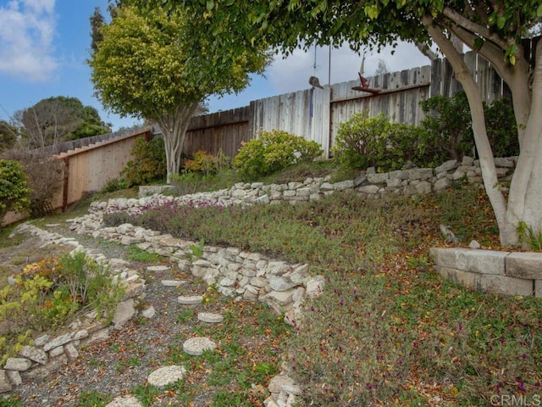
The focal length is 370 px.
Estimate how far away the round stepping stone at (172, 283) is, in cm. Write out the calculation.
Opposite edges: (161, 282), (185, 283)
Physical size ≈ 30.2 cm
Size in the image = √((185 - 161)² + (283 - 282)²) = 24 px
Distance from the camera = focal length · physical size / size in the image = 370 · 30.2 / 24 = 465.6 cm
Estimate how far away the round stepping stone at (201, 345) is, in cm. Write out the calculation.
Opposite edges: (182, 347), (216, 345)
Physical size ≈ 30.2 cm
Size in the image = √((216 - 182)² + (347 - 345)²) = 34 px
Distance from the camera = focal length · physical size / size in the image = 370 · 30.2 / 34 = 328.6 cm
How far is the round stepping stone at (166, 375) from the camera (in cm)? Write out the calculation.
Opposite edges: (147, 382), (185, 369)
Physical size ≈ 31.4 cm
Size in the image = √((185 - 147)² + (382 - 369)²) = 40 px
Distance from the camera = focal length · physical size / size in the image = 370 · 31.4 / 40 = 290.4 cm
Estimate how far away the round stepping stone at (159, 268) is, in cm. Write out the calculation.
Opposite edges: (146, 269), (169, 267)
Physical size ≈ 30.8 cm
Size in the image = √((169 - 146)² + (269 - 267)²) = 23 px
Distance from the camera = focal length · physical size / size in the image = 370 · 30.8 / 23 = 495.5 cm
